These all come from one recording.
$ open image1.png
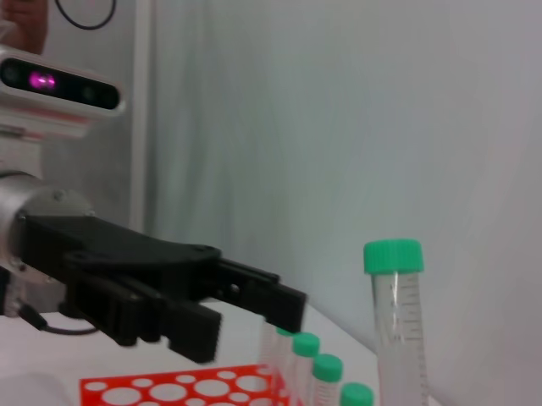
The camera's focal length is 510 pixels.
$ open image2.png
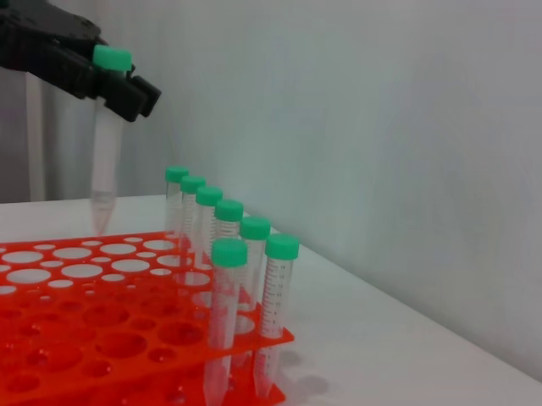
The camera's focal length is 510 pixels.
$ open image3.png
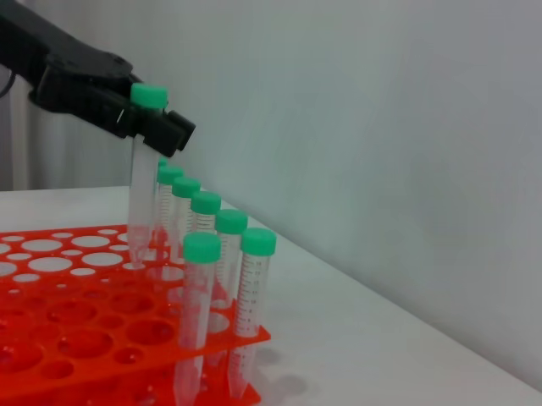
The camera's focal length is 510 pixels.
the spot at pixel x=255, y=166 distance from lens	70.5 cm
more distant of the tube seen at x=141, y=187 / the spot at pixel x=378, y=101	the spot at pixel x=378, y=101
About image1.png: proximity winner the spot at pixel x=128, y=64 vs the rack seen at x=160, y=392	the rack seen at x=160, y=392
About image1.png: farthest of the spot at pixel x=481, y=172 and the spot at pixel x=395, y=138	the spot at pixel x=395, y=138
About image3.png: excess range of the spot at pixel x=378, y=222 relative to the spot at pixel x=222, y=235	21.1 cm
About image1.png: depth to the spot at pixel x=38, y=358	53.9 cm
